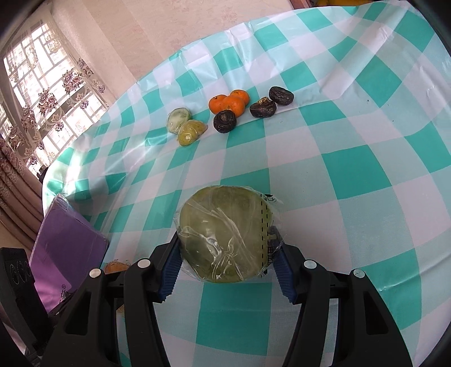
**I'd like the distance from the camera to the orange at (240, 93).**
28.6 cm

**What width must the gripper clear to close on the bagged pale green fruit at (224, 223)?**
5.4 cm

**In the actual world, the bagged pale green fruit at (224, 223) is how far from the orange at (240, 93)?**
27.3 cm

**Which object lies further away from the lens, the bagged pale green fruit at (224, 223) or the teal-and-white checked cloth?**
the teal-and-white checked cloth

